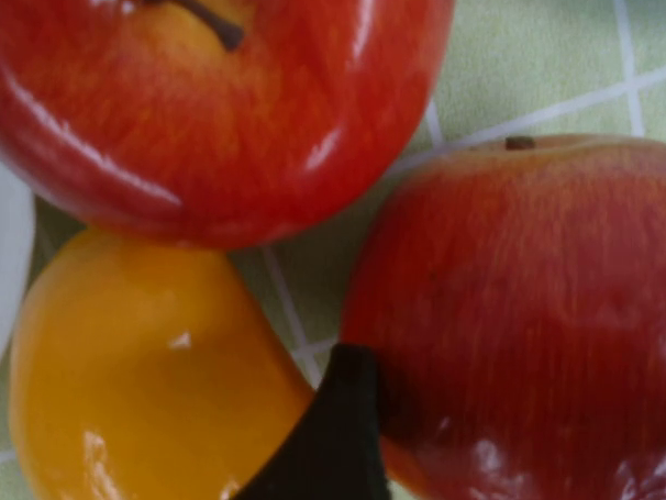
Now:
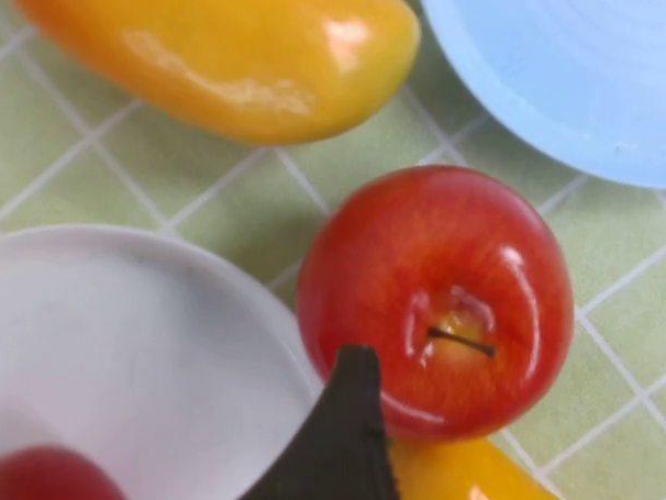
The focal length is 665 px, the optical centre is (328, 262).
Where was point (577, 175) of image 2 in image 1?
out of view
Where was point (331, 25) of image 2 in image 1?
out of view
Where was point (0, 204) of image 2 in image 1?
out of view
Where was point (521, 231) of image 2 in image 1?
out of view
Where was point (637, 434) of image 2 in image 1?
hidden
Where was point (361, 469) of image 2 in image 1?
on the gripper
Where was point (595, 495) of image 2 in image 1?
hidden
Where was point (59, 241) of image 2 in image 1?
out of view
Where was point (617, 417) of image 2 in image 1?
hidden
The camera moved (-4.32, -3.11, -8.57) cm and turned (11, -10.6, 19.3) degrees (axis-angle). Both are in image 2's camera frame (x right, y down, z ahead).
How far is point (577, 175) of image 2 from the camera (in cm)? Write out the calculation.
In image 1: out of view, so can't triangulate
Depth ≈ 23.6 cm
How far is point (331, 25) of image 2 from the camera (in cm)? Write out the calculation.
In image 1: out of view, so can't triangulate
Depth ≈ 17.8 cm
